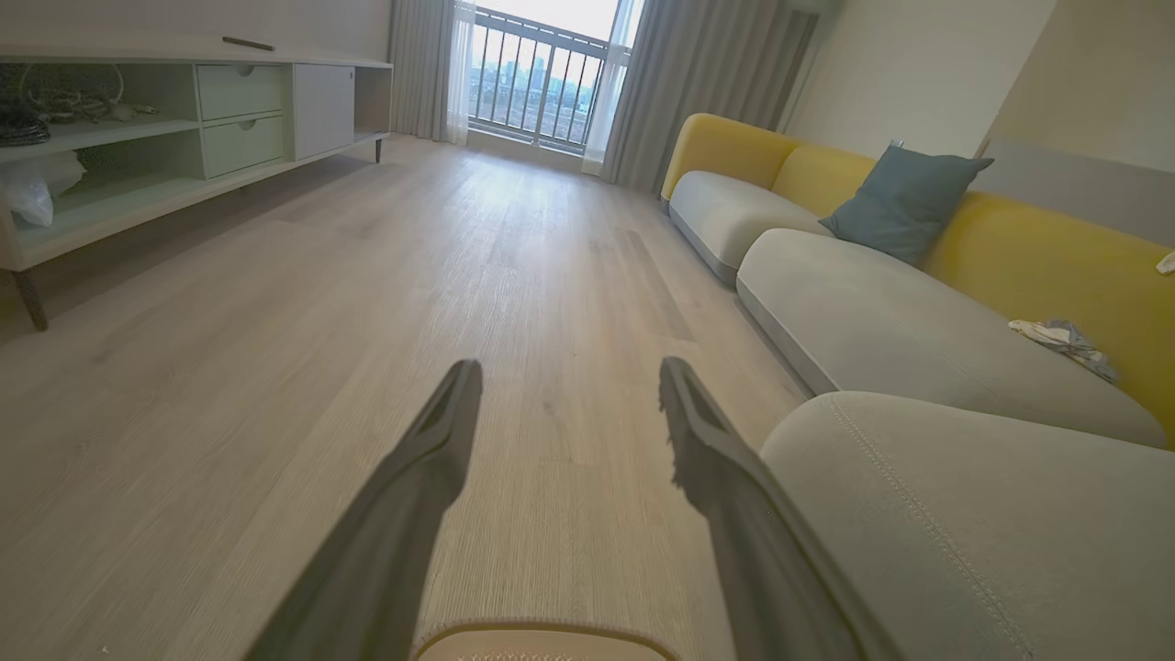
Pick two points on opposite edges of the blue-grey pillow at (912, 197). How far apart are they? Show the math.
Real span ≈ 37.7 cm
Opposite edges: (871, 169), (949, 222)
Span in the image = √((949 - 871)² + (222 - 169)²) = 94 px
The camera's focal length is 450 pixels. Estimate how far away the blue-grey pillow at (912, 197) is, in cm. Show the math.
Depth = focal length × real span / span in the image = 450 × 37.7 / 94 = 180.5 cm
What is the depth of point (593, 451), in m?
0.907
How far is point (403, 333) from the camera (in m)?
1.110
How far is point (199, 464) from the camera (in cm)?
67.7
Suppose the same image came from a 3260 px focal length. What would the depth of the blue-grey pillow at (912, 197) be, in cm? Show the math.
Depth = focal length × real span / span in the image = 3260 × 37.7 / 94 = 1307.5 cm
